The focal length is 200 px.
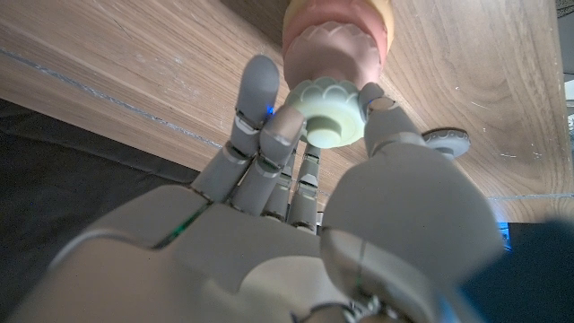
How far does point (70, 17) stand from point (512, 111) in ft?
1.603

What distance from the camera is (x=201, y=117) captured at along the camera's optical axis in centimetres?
35.4

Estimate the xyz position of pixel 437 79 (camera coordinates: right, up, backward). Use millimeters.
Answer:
(147, 82, -200)

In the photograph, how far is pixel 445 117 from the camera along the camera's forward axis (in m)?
0.245

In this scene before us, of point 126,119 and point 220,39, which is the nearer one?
point 220,39

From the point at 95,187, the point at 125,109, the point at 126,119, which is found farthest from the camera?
the point at 95,187

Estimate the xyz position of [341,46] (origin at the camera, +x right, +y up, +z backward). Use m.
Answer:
(0.032, 0.072, -0.127)

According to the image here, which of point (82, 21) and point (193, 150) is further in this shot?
point (193, 150)

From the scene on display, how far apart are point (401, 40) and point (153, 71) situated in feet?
0.967

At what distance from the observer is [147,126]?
42.1 cm

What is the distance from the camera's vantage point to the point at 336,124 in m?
0.126

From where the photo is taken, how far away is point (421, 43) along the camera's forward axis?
17.2 cm

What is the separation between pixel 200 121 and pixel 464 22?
14.42 inches

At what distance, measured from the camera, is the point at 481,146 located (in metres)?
0.281

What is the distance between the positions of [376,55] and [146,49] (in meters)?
0.258

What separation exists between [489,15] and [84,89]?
0.532m

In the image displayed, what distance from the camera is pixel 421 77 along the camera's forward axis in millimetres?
202

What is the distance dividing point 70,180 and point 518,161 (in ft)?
2.870

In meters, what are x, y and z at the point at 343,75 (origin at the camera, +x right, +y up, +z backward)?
(0.034, 0.055, -0.129)

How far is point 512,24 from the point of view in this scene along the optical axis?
149mm

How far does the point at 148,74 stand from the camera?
275mm

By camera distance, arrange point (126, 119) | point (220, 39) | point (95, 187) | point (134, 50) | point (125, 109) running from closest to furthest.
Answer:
point (220, 39) < point (134, 50) < point (125, 109) < point (126, 119) < point (95, 187)

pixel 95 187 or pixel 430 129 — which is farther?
pixel 95 187
